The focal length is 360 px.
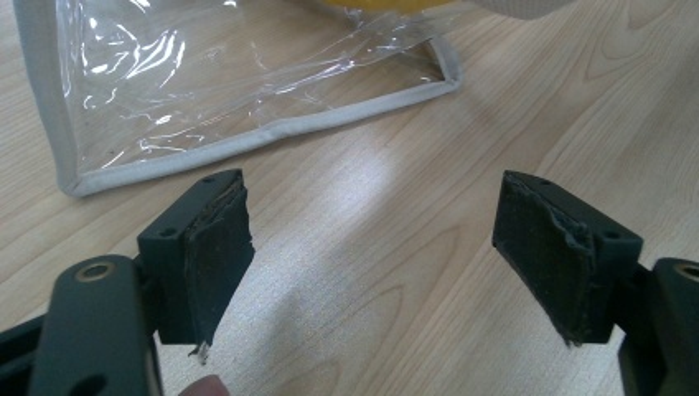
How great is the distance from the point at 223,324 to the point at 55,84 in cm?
10.3

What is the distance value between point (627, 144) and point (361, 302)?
0.562 ft

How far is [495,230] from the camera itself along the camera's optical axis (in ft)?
0.37

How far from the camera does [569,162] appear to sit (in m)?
0.19

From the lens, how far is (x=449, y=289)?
15.1 centimetres

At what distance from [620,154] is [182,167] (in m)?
0.23

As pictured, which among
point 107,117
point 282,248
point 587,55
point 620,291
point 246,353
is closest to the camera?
point 620,291

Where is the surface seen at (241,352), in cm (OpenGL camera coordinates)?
(-4.1, -5.8, -13.4)

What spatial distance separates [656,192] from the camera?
0.18 meters

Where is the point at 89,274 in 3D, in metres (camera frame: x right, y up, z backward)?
(-0.050, -0.015, -0.069)

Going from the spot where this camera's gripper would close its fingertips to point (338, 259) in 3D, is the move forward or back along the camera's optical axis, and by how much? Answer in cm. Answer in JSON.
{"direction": "forward", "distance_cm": 4.7}

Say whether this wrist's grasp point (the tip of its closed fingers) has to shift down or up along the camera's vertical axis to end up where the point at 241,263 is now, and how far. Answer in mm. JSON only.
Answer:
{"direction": "down", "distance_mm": 23}

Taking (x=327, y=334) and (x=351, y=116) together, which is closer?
(x=327, y=334)

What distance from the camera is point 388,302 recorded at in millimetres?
147

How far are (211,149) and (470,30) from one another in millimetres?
180

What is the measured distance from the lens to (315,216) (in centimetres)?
16.3

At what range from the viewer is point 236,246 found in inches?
3.79

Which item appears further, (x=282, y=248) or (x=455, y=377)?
(x=282, y=248)

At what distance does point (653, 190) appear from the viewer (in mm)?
181

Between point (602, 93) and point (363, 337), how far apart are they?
0.20 meters

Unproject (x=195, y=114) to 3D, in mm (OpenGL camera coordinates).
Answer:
(-80, 43, -185)

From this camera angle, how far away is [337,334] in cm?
14.0

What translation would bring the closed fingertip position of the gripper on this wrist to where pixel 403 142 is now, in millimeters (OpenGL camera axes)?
(23, 24, -78)

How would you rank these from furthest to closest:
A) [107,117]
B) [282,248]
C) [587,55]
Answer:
[587,55]
[107,117]
[282,248]

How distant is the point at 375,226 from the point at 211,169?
0.08 metres

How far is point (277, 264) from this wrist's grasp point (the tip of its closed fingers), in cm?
6.5
